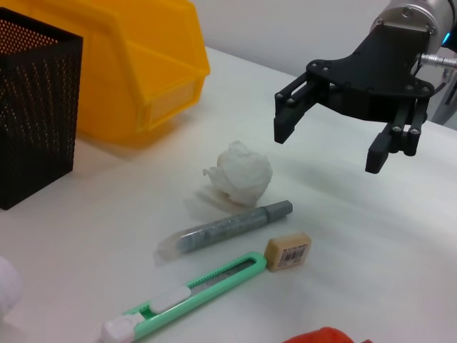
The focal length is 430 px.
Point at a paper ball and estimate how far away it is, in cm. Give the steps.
Pixel: (239, 174)
Endpoints: (218, 157), (265, 190)
Size in pixels = √((265 − 218)² + (190 − 157)²) = 57 px
Real size ≈ 4.8 cm
Distance from the camera = focal length × real size ÷ size in pixels = 430 × 4.8 ÷ 57 = 36.2 cm
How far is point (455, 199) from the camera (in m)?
0.500
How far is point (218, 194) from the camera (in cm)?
38.3
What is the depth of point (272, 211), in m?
0.357
